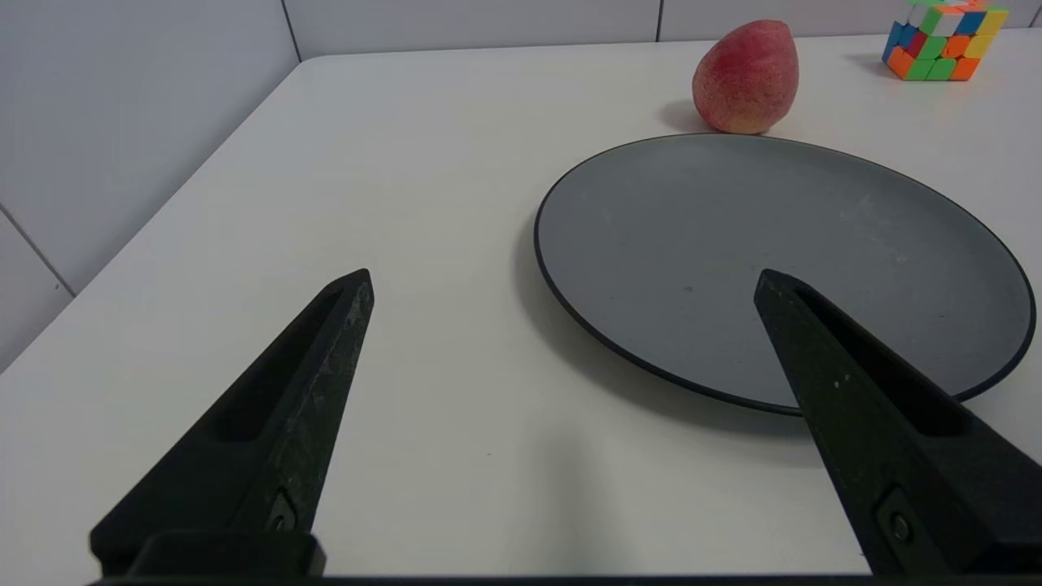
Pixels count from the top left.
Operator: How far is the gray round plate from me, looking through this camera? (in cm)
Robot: About 27.2 cm.
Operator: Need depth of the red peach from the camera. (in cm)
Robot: The camera is 34.8 cm from the red peach.
